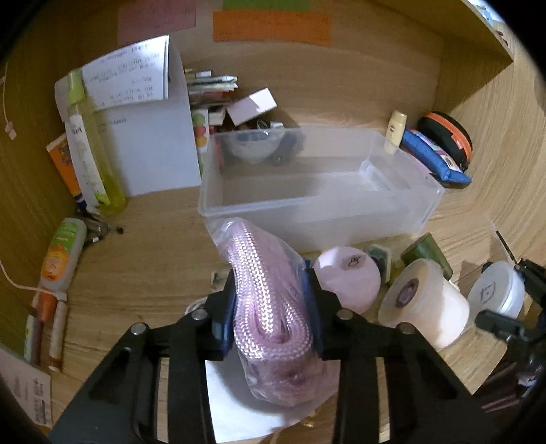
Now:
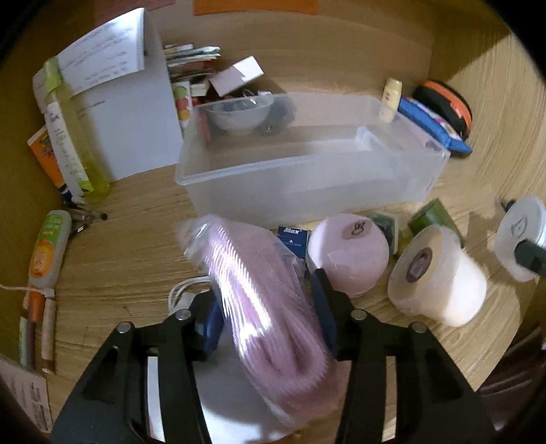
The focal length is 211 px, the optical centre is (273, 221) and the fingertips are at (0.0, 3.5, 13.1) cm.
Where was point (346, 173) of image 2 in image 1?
[349, 205]
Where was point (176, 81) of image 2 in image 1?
[195, 108]
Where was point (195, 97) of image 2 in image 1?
[212, 126]
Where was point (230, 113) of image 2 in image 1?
[244, 143]
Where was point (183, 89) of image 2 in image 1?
[201, 117]
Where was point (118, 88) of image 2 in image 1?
[140, 110]
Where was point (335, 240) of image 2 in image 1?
[333, 270]
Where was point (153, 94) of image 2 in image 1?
[174, 120]
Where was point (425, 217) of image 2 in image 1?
[417, 249]
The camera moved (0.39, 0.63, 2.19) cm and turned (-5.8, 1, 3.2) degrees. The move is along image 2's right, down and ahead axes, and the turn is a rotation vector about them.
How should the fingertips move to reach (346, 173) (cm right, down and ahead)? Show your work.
In image 1: (349, 205)
Lens distortion: too large to triangulate
Depth by eye ≈ 15.3 cm
Right of the camera ≈ 5.7 cm
Down from the camera ≈ -3.7 cm
Offset = (right, down, depth) - fingertips = (5.7, -3.7, 15.3) - (0.0, 3.5, 13.1) = (5.7, -7.2, 2.2) cm
Would closing now pinch that exact spot? no
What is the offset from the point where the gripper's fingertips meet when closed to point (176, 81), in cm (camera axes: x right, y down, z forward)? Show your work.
In image 1: (195, 108)
Lens distortion: too large to triangulate
Depth by eye ≈ 19.9 cm
Right of the camera ≈ -12.0 cm
Down from the camera ≈ -17.5 cm
Offset = (right, down, depth) - fingertips = (-12.0, -17.5, 19.9) - (0.0, 3.5, 13.1) = (-12.0, -21.0, 6.8) cm
Would closing now pinch that exact spot? no
